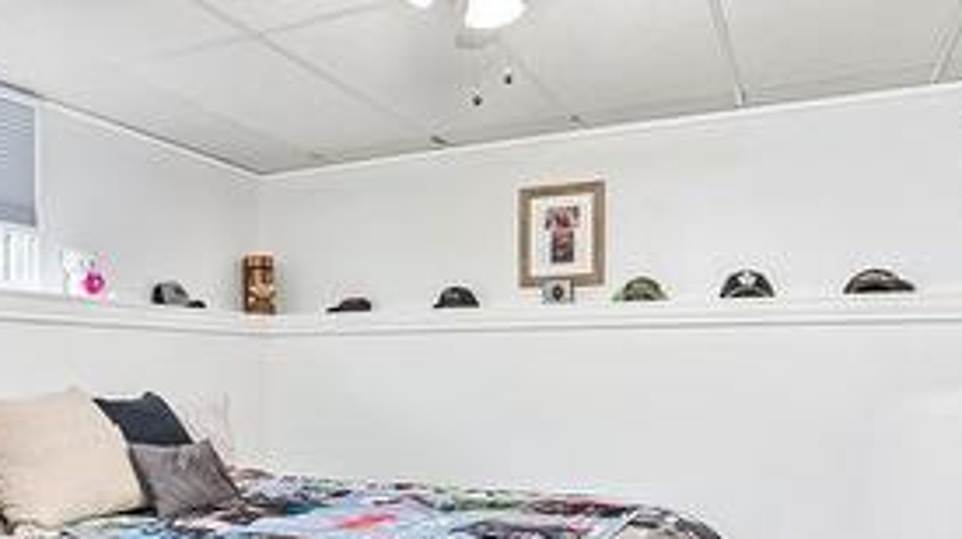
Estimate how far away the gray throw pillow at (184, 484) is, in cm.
281.0
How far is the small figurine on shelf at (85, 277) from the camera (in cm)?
345.0
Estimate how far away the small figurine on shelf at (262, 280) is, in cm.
442.2
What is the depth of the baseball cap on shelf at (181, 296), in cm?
388.3
